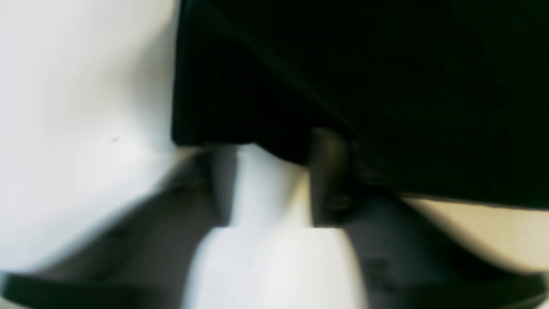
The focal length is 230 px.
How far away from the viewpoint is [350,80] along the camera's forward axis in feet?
0.403

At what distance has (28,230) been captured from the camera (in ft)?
0.330

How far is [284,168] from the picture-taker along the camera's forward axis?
11.4 cm

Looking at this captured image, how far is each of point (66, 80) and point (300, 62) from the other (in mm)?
111

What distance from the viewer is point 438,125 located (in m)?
0.129

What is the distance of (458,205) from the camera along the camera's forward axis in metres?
0.128

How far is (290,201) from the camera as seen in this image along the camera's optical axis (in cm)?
12.0

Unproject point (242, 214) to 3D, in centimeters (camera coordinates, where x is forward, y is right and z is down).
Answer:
(11.6, -1.8, 2.9)

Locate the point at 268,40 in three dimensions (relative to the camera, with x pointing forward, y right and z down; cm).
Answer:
(11.6, -0.5, -5.8)

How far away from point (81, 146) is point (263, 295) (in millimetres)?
111

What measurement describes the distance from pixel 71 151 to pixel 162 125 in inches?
1.63

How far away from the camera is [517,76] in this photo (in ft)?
0.446

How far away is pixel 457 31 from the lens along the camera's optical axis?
0.433ft

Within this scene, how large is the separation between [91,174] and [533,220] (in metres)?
0.249

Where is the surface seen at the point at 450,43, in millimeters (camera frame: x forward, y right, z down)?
(131, 98, -65)

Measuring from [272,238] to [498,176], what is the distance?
133 mm

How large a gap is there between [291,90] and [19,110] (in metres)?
0.125

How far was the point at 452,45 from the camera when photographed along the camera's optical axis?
0.431 feet
